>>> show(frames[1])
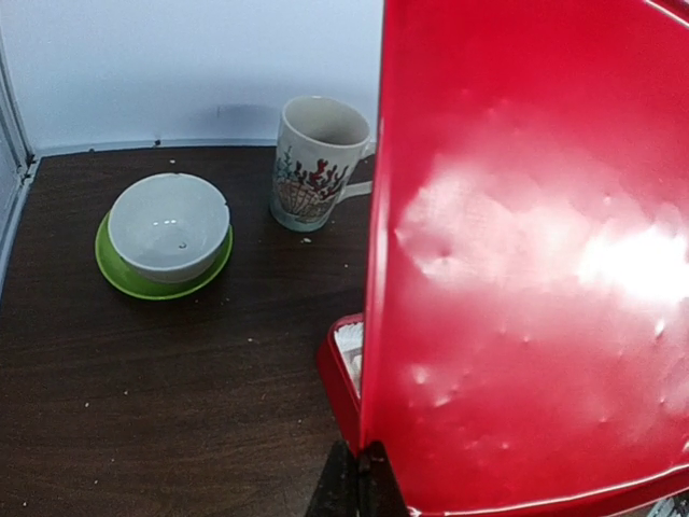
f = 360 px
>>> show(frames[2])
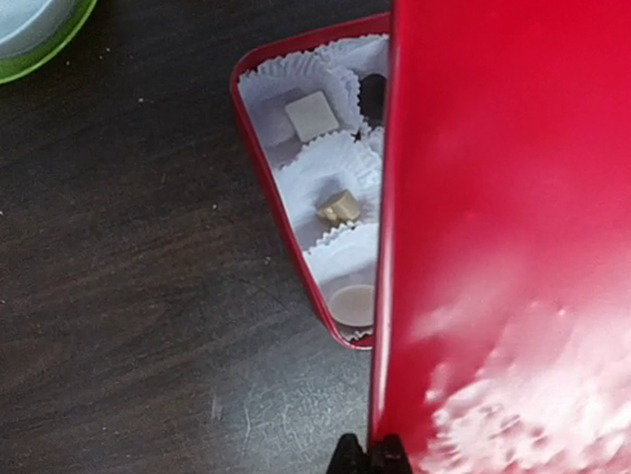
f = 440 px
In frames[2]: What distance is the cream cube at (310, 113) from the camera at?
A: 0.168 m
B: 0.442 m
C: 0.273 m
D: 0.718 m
C: 0.273 m
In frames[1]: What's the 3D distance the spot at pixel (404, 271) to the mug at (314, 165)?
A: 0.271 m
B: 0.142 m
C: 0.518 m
A: 0.271 m
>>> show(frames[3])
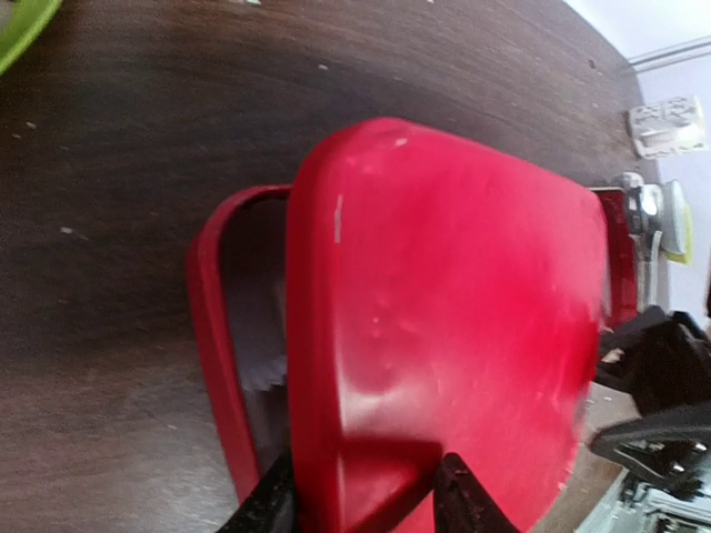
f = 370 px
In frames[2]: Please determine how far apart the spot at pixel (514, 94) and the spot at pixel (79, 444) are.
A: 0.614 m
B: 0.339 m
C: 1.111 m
B: 0.339 m
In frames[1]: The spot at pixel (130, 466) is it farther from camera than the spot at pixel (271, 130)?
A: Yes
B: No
B: No
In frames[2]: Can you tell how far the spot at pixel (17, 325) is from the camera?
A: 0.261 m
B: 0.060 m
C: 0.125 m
A: 0.261 m
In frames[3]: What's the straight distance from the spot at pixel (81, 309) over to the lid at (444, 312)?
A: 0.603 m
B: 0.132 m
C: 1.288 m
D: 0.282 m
B: 0.132 m
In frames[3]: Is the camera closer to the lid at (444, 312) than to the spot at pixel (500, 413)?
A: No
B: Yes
B: Yes
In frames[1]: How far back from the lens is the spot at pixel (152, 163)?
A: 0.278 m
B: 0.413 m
B: 0.413 m
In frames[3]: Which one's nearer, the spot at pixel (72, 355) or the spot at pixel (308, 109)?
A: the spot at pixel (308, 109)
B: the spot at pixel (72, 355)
B: the spot at pixel (72, 355)
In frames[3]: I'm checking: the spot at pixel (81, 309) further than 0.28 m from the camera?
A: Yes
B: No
B: No
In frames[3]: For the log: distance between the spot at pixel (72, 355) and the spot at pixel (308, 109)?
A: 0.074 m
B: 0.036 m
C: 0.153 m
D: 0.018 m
C: 0.153 m
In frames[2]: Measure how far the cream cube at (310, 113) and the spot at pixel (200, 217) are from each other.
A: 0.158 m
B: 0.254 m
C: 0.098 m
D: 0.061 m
C: 0.098 m
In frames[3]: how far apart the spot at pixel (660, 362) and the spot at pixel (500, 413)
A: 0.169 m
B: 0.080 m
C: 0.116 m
A: 0.169 m
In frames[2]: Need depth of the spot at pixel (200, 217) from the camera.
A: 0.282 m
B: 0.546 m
A: 0.282 m
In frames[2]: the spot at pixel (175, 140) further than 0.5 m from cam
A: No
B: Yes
A: No
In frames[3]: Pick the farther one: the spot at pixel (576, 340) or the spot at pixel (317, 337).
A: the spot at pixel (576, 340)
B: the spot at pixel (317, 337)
A: the spot at pixel (576, 340)
